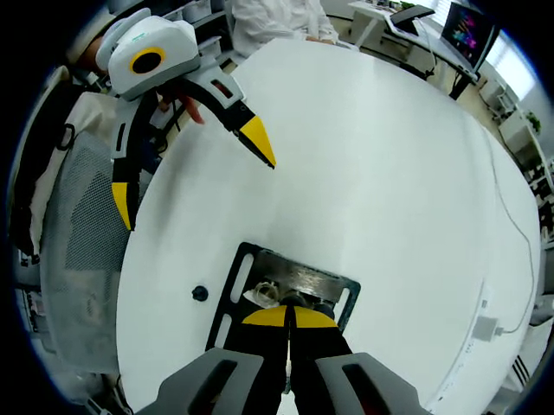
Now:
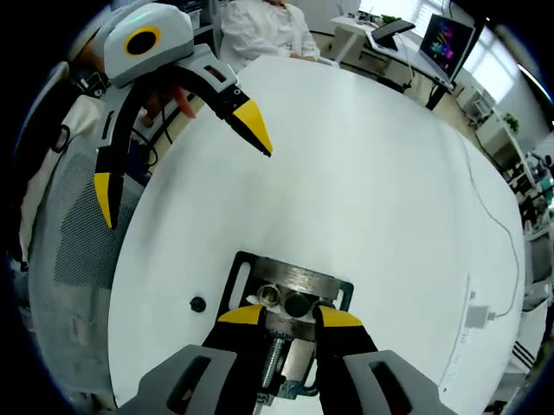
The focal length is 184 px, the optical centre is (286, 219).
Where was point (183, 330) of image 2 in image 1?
[186, 320]
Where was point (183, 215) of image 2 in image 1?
[189, 206]
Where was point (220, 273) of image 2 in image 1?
[223, 265]
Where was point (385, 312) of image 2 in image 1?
[390, 316]
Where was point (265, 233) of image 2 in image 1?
[270, 227]
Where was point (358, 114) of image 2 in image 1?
[375, 103]
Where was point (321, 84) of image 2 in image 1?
[337, 71]
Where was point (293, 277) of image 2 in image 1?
[294, 275]
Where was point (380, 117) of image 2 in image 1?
[398, 107]
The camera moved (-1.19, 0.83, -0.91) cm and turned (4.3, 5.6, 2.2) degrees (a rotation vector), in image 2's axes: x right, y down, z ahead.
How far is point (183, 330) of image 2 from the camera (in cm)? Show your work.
Match in image 1: (186, 320)
Lens distortion: too large to triangulate
Depth ≈ 16.4 cm
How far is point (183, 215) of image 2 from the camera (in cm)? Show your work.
Match in image 1: (189, 206)
Lens distortion: too large to triangulate
Depth ≈ 20.9 cm
